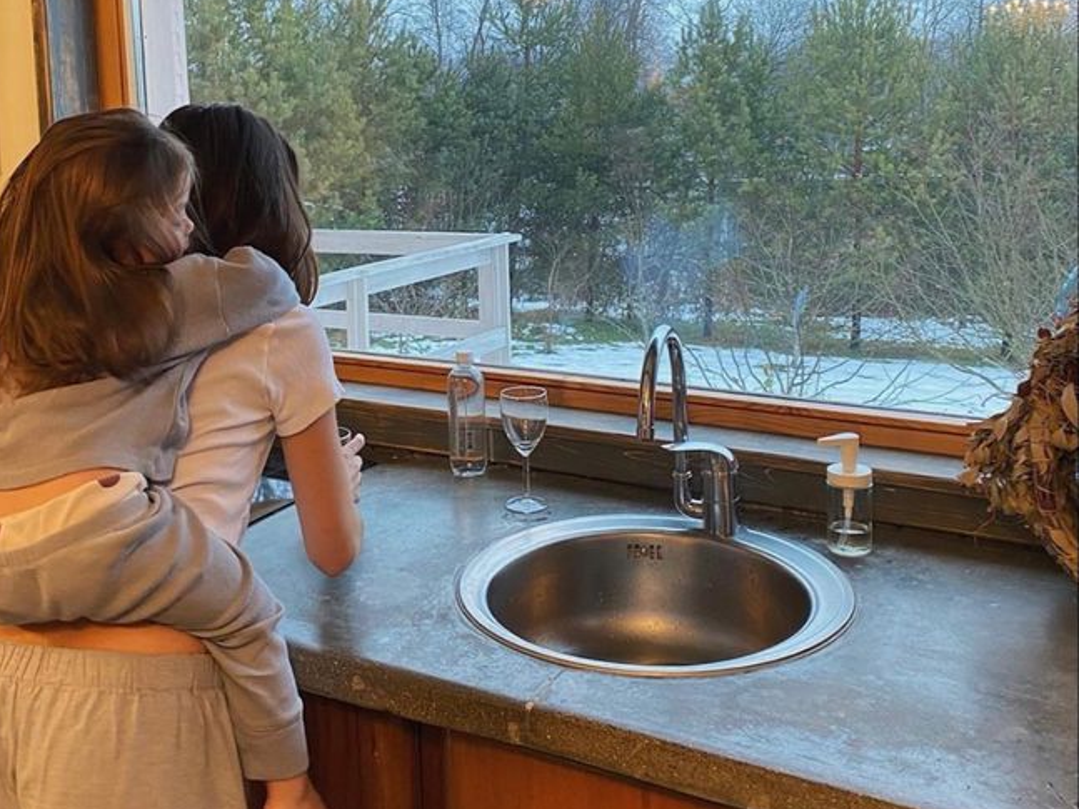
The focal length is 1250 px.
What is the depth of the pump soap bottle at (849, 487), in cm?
166.6
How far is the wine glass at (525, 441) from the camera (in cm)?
191.4
